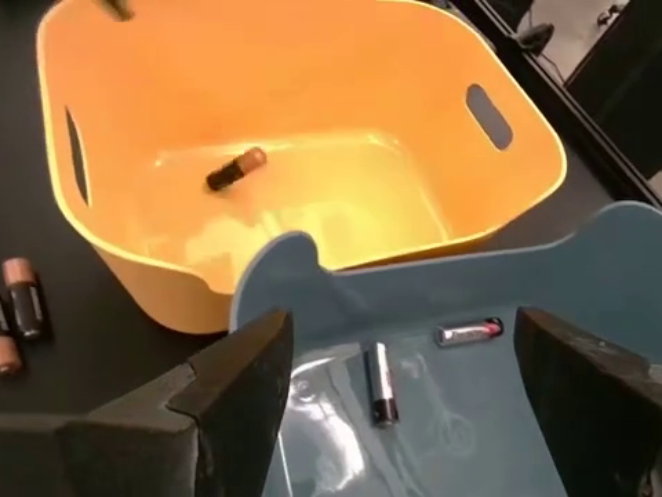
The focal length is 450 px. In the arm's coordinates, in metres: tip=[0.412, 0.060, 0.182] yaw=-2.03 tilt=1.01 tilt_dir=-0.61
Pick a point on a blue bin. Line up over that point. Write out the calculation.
Blue bin: at (630, 296)
Spot straight below the gripper: (302, 469)
Offset right in the image ≈ 0.203 m
Offset up in the image ≈ 0.102 m
Image right, in the arm's axes = (cos(yaw), sin(yaw)) = (cos(-2.03), sin(-2.03)) = (-0.443, -0.896)
Image up, in the arm's axes = (-sin(yaw), cos(yaw)) = (0.896, -0.443)
Move = offset right · image right + offset up · image up = 0.203 · (-0.443, -0.896) + 0.102 · (0.896, -0.443) = (0.001, -0.227) m
Goal = tip + move = (0.412, 0.060) + (0.001, -0.227) = (0.413, -0.167) m
Distance to move = √(0.001² + (-0.227)²) = 0.227 m
Lined up to begin with (within 0.02 m)? 0.227 ≥ 0.02, so no
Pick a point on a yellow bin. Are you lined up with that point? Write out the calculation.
Yellow bin: at (328, 83)
Spot straight below the gripper: (302, 469)
Offset right in the image ≈ -0.007 m, after correcting for the viewing angle (in raw pixels, the point is right of the landing spot)
Offset up in the image ≈ 0.276 m
Image right, in the arm's axes = (cos(yaw), sin(yaw)) = (cos(-2.03), sin(-2.03)) = (-0.443, -0.896)
Image up, in the arm's axes = (-sin(yaw), cos(yaw)) = (0.896, -0.443)
Move = offset right · image right + offset up · image up = -0.007 · (-0.443, -0.896) + 0.276 · (0.896, -0.443) = (0.250, -0.116) m
Goal = tip + move = (0.412, 0.060) + (0.250, -0.116) = (0.662, -0.056) m
Distance to move = √(0.250² + (-0.116)²) = 0.276 m
Lined up (within 0.02 m)? 0.276 ≥ 0.02, so no
